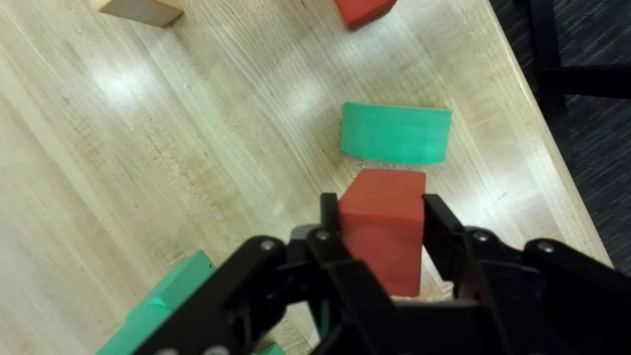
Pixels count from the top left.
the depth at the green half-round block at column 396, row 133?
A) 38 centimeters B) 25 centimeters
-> B
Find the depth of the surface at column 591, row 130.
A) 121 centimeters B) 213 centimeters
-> A
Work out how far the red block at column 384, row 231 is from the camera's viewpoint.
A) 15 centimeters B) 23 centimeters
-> A
